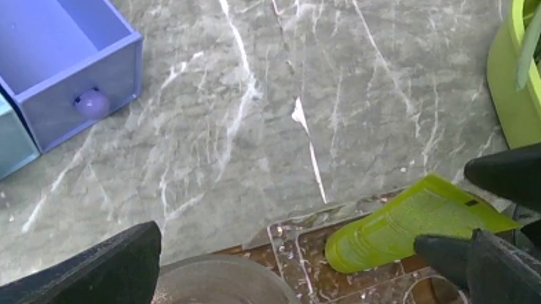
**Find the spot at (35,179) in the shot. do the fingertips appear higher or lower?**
Lower.

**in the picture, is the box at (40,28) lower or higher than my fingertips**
Higher.

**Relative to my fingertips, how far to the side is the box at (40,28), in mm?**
Left 192 mm.

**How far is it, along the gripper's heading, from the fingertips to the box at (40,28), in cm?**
22 cm.

